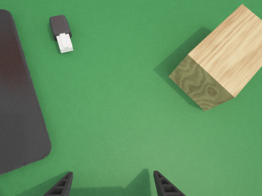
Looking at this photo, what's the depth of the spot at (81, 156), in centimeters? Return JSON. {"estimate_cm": 16.8}
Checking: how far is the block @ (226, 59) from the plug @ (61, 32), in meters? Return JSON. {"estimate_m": 0.147}
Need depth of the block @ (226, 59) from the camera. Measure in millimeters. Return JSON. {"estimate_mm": 171}
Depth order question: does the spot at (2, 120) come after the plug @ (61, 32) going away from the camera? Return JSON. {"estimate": false}
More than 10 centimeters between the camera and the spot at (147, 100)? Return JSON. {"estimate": true}
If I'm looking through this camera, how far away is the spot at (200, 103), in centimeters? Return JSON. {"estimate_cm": 19.8}
